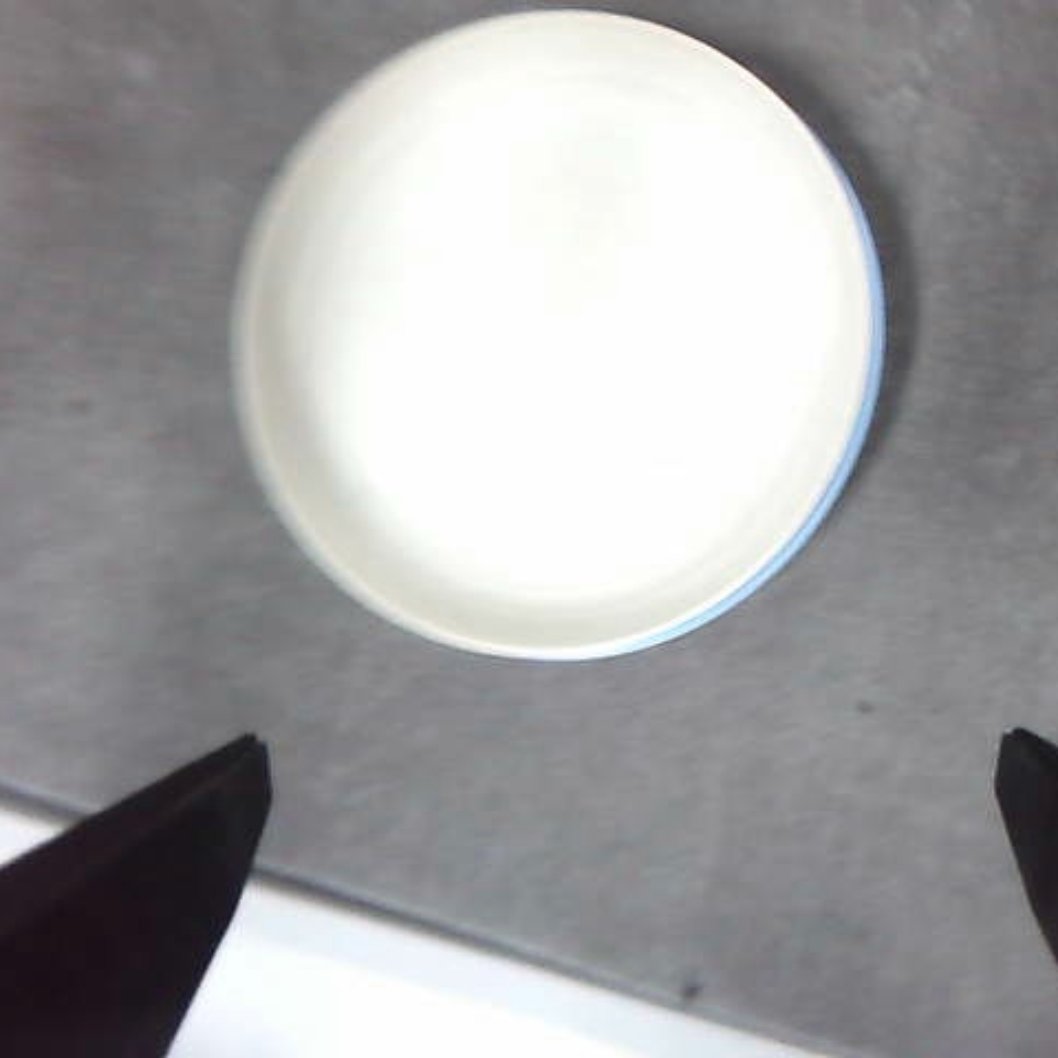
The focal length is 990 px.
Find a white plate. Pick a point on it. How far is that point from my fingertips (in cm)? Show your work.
Where the fingertips would meet: at (640, 764), depth ≈ 12.3 cm
White plate: at (558, 318), depth ≈ 34.3 cm
Forward = object depth - fingertip depth = 34.3 - 12.3 = 22.0 cm
Right of the fingertips ≈ -2.7 cm
Down from the fingertips ≈ -10.1 cm
Distance = sqrt(forward^2 + right^2 + down^2) = sqrt(22.0^2 + (-2.7)^2 + (-10.1)^2) = 24.4 cm
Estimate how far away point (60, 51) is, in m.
0.406
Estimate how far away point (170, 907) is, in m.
0.101
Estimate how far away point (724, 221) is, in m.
0.329
